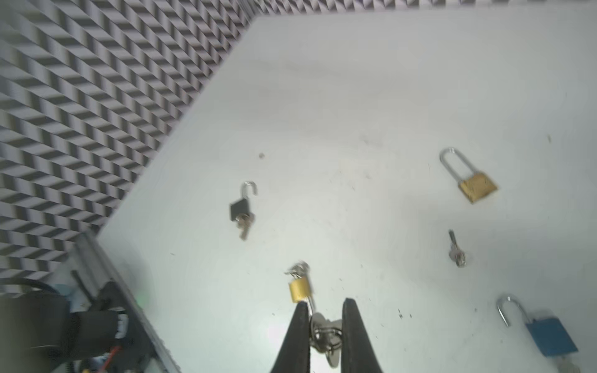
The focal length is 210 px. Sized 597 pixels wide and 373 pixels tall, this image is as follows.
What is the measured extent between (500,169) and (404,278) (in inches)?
6.76

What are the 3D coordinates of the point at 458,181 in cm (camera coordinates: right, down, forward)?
(17.4, -2.0, 26.3)

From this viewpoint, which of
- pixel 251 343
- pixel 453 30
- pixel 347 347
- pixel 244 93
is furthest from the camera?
pixel 244 93

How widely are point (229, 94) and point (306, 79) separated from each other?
212 millimetres

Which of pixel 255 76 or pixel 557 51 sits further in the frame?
pixel 255 76

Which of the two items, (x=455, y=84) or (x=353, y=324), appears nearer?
(x=353, y=324)

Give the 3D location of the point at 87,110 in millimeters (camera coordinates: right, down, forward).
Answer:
(-514, -180, 456)

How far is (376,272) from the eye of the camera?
25.7cm

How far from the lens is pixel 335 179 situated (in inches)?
12.79

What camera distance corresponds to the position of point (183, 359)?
0.299m

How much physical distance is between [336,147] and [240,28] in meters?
0.589

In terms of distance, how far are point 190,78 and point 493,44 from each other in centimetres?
69.8

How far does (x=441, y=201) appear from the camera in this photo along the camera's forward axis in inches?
10.30

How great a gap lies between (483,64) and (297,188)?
334 mm

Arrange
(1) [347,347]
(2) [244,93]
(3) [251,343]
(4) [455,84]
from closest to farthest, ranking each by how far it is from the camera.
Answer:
(1) [347,347] → (3) [251,343] → (4) [455,84] → (2) [244,93]

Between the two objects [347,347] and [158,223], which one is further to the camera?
[158,223]

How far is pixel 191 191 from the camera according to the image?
1.410ft

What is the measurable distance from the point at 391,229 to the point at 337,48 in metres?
0.384

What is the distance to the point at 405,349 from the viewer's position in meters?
0.220

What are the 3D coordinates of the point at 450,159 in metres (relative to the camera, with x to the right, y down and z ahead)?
(0.172, -0.049, 0.277)

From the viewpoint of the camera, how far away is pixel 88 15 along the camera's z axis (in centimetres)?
41.6

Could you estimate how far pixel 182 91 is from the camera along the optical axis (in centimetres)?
58.5

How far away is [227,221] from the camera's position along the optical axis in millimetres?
367
